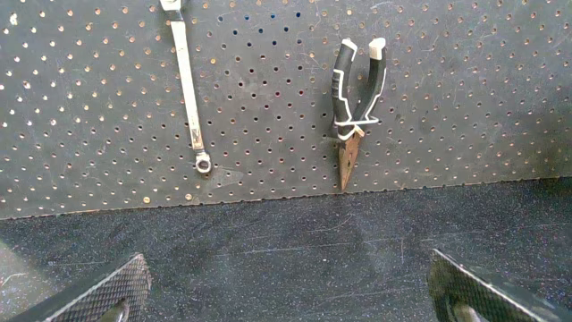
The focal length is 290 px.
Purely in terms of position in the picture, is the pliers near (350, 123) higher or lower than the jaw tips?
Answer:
The pliers near (350, 123) is higher in the picture.
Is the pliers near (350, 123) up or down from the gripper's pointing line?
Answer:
You'd move down.
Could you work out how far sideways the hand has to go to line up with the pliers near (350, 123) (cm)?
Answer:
About 6.0 centimetres right.
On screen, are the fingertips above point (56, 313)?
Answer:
Yes.
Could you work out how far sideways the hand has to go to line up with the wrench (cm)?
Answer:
About 10.7 centimetres left.
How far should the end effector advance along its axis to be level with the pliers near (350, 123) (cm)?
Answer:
Around 22.6 centimetres to go.
